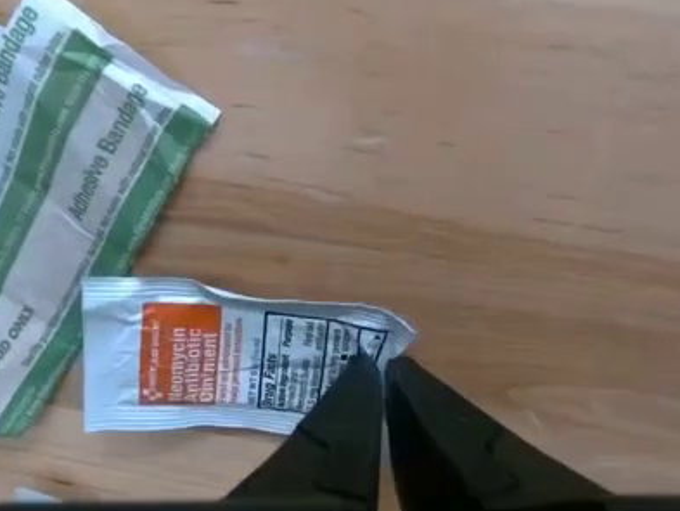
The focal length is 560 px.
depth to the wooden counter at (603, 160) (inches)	3.4
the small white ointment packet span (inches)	2.3
